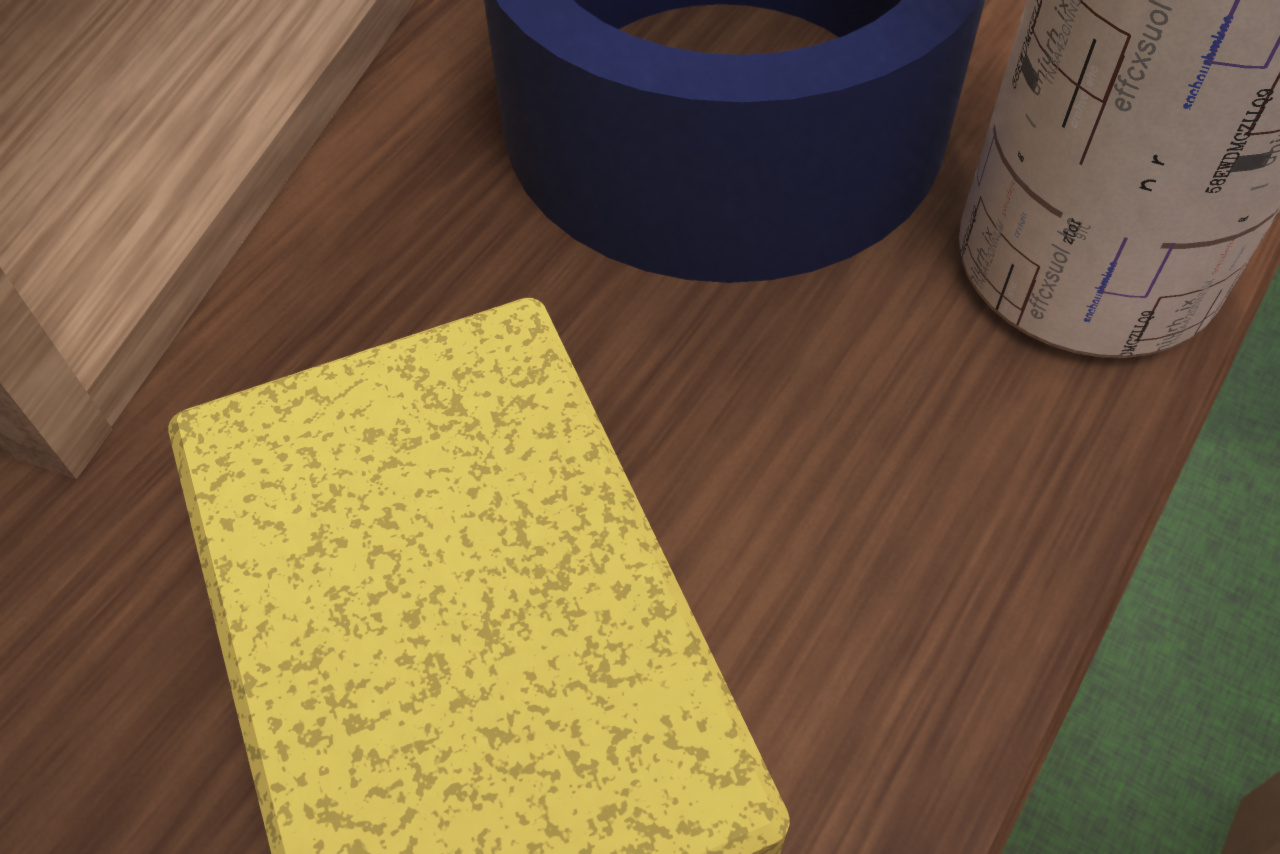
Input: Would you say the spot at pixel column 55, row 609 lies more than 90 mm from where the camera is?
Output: yes
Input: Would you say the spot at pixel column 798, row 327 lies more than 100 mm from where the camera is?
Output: yes
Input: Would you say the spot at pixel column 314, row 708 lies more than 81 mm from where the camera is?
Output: yes
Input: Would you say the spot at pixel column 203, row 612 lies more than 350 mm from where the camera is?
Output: no
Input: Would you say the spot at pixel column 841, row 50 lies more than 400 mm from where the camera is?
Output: no
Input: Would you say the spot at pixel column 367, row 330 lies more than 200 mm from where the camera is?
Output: yes
